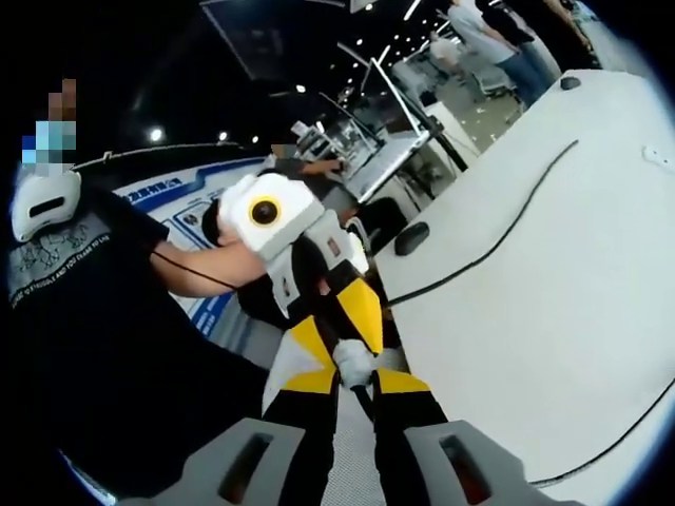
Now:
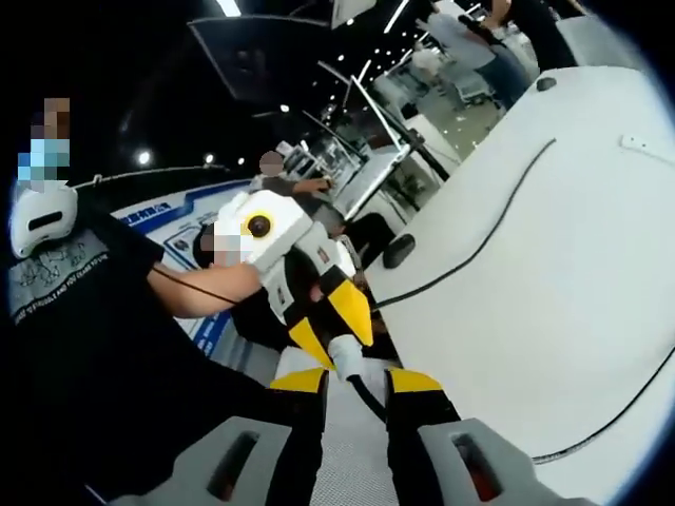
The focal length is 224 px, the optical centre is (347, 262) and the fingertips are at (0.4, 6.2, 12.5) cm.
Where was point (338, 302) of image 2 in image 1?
[347, 302]
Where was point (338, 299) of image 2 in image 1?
[347, 299]
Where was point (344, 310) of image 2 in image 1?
[353, 312]
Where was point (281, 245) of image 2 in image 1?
[288, 232]
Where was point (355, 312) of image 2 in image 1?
[366, 315]
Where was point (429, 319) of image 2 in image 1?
[439, 316]
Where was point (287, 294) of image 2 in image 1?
[292, 286]
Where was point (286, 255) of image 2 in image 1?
[294, 243]
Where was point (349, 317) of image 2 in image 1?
[358, 321]
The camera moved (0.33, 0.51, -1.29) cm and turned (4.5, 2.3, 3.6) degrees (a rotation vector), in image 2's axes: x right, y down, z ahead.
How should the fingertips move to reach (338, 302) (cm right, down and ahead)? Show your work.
Same point in image 1: (347, 302)
Lens distortion: too large to triangulate
Depth ≈ 16.4 cm
Right of the camera = (x - centre x) · depth / focal length = (338 - 347) · 16.4 / 224 = -0.7 cm
Down from the camera = (y - centre y) · depth / focal length = (302 - 262) · 16.4 / 224 = 2.9 cm
Offset = (right, down, depth) - fingertips = (-0.7, 2.9, 16.4) - (0.4, 6.2, 12.5) = (-1.1, -3.3, 3.9) cm
Is that point where the fingertips would close? no
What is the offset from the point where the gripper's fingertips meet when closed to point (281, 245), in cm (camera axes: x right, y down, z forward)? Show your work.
Same point in image 1: (288, 232)
Lens distortion: small
Without the rotation = (288, 232) rotated by (-4.5, -2.3, -3.6) degrees = (277, 254)
Shift in y = 254 - 245 = 9 px, too small to triangulate
Depth ≈ 20.1 cm
Right of the camera ≈ -6.1 cm
Down from the camera ≈ -1.6 cm
Offset = (right, down, depth) - fingertips = (-6.1, -1.6, 20.1) - (0.4, 6.2, 12.5) = (-6.5, -7.8, 7.6) cm
Is that point where the fingertips would close? no
